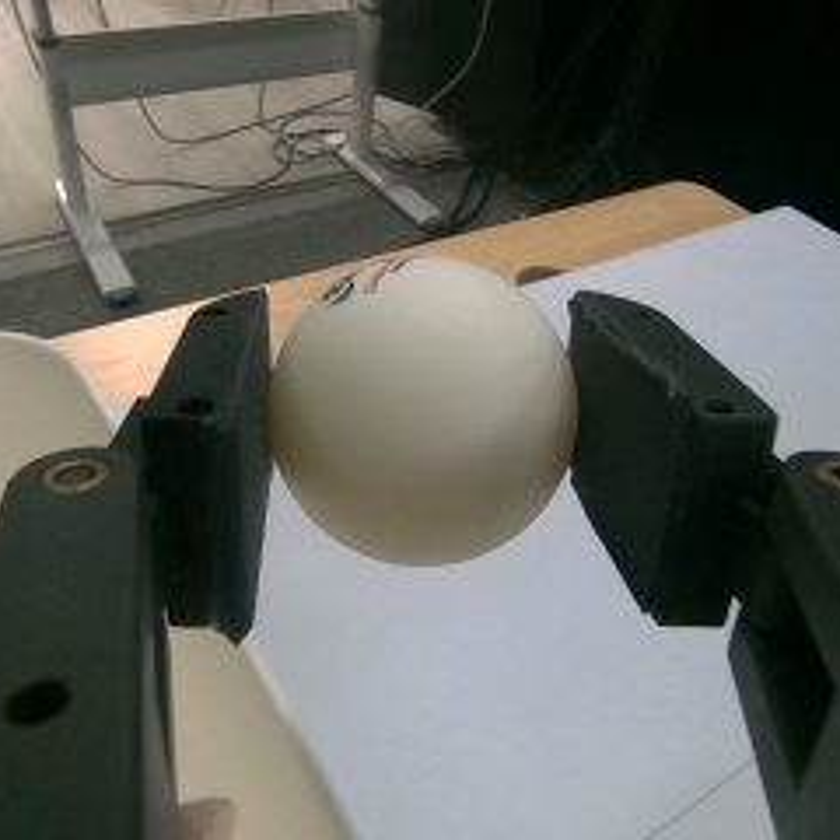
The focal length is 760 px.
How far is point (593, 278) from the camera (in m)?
0.55
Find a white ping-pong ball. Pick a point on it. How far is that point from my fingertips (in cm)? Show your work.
Where the fingertips would meet: at (403, 387), depth ≈ 10.8 cm
White ping-pong ball: at (418, 386), depth ≈ 9.9 cm
Ahead = object depth - fingertip depth = 9.9 - 10.8 = -0.9 cm
Right of the fingertips ≈ 0.1 cm
Down from the fingertips ≈ 0.0 cm
Total distance = √(ahead² + right² + down²) = √((-0.9)² + 0.1² + 0.0²) = 0.9 cm
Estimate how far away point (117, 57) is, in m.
1.66
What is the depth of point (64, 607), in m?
0.06
